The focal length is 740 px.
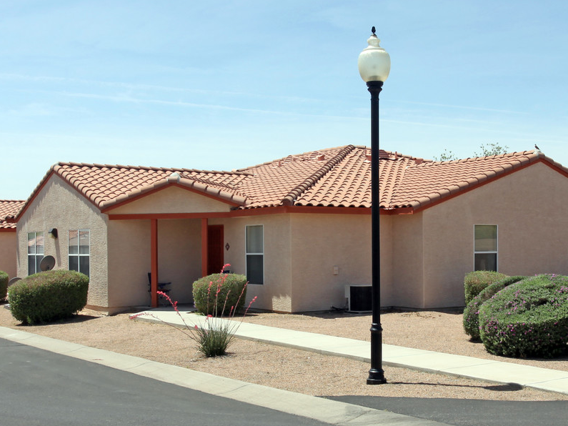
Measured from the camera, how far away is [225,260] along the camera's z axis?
21.0 meters

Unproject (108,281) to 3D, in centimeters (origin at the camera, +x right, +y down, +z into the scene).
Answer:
(-474, 187, 2011)

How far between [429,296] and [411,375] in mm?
8829

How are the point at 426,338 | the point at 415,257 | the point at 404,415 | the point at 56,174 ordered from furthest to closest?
the point at 56,174 → the point at 415,257 → the point at 426,338 → the point at 404,415

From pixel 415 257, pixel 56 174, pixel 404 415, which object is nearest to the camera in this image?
pixel 404 415

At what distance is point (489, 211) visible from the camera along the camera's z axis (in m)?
20.4

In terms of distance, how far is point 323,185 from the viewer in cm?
2097

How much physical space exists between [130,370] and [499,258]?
12.1 meters

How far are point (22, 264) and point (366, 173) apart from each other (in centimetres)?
1281

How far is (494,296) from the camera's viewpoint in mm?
12978

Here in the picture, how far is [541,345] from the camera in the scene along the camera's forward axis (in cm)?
1164

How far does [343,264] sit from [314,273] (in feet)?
3.15

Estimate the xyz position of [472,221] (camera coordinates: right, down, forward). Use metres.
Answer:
(5.17, 0.23, 20.11)

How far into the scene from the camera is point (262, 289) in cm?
1930

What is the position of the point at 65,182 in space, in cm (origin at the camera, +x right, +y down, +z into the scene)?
(-684, -95, 2320)

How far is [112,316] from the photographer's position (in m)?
19.7

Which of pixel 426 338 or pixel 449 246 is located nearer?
pixel 426 338

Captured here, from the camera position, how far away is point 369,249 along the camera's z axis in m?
19.8

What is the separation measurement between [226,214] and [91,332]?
4756 millimetres

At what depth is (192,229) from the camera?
22.1 m

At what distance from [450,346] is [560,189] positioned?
1068 cm

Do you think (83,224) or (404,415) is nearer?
(404,415)

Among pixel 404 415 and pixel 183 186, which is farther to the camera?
pixel 183 186
